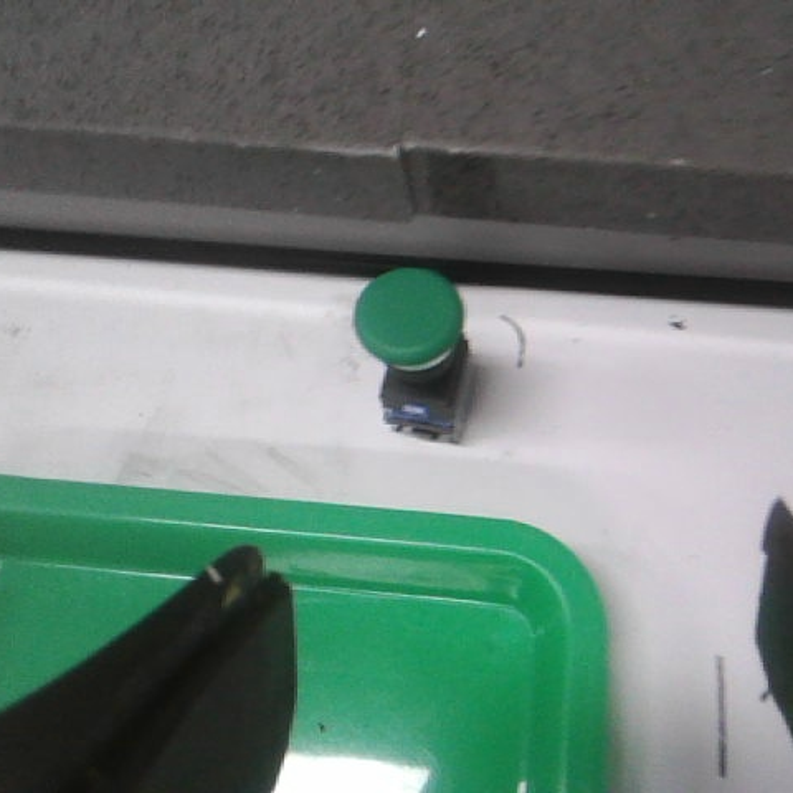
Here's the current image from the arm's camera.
How far forward, along the gripper's axis, is the green button from the tips of the jaws?
167 millimetres
In the photo, does the green button appear to the left of the hand? Reply YES or NO.
YES
